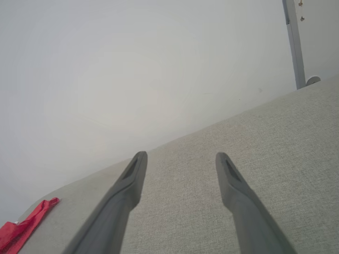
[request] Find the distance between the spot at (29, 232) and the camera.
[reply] The spot at (29, 232) sits about 41.5cm away.
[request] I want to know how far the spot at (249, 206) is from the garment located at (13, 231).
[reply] 55.7cm or so.
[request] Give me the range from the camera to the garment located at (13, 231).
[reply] Somewhere near 40.0cm.
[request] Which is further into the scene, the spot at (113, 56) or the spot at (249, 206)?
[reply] My answer is the spot at (113, 56).
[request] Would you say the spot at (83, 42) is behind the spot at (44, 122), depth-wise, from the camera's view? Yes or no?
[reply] No
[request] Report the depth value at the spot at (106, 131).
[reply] I'd estimate 60.7cm.
